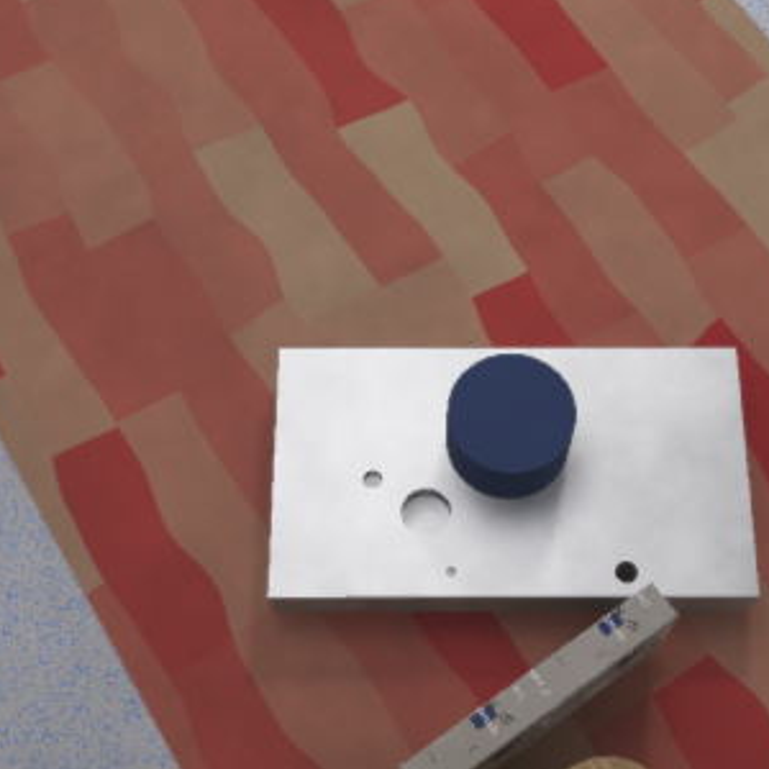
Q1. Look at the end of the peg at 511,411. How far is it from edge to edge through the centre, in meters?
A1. Approx. 0.054 m.

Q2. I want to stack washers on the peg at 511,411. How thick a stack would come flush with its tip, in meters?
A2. Approx. 0.033 m.

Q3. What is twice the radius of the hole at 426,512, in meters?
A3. Approx. 0.022 m.

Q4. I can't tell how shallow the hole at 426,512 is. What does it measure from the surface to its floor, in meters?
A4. Approx. 0.010 m.

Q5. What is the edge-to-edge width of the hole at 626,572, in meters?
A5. Approx. 0.010 m.

